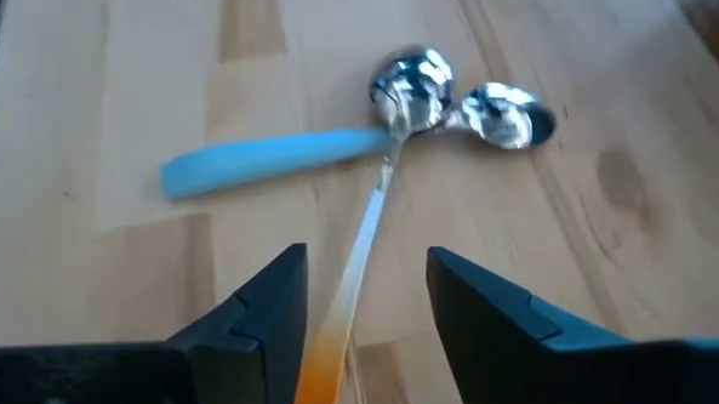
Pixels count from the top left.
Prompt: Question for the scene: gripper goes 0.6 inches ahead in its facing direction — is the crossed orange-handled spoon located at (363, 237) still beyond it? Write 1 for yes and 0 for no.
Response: 1

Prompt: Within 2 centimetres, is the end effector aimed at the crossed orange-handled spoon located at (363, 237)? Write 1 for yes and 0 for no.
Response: 1

